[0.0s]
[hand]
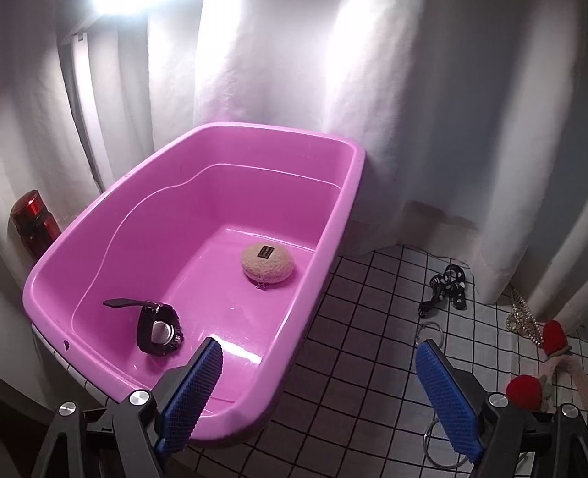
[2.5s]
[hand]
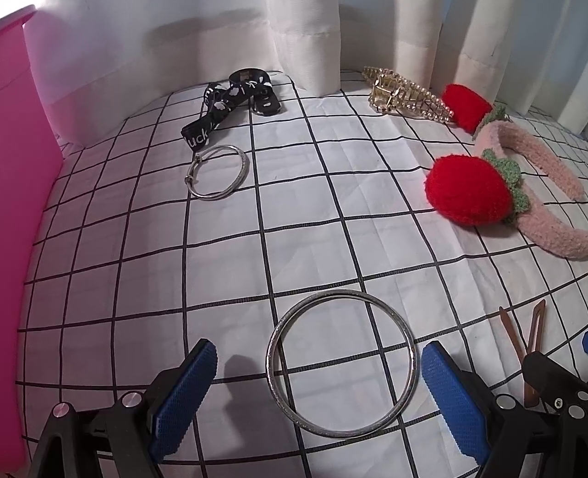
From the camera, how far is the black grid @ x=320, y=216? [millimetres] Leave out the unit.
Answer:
165
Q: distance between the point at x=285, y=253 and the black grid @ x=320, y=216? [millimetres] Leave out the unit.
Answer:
32
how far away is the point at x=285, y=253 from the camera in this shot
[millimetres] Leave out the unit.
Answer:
151
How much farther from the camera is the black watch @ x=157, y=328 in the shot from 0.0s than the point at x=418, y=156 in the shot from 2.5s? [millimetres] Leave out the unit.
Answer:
103
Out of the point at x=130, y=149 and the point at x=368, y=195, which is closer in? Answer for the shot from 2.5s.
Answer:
point at x=368, y=195
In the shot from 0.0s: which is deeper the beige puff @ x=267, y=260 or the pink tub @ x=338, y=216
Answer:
beige puff
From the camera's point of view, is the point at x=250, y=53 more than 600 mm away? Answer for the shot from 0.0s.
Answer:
No
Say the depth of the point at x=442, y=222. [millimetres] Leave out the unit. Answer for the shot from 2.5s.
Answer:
161
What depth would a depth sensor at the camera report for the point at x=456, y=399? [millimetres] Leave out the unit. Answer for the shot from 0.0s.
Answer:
65
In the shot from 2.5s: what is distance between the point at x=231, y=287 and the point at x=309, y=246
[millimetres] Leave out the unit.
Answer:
48
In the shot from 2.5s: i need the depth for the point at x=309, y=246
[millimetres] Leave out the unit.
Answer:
153
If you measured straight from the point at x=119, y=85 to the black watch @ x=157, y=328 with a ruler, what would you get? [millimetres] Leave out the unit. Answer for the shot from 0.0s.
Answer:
429
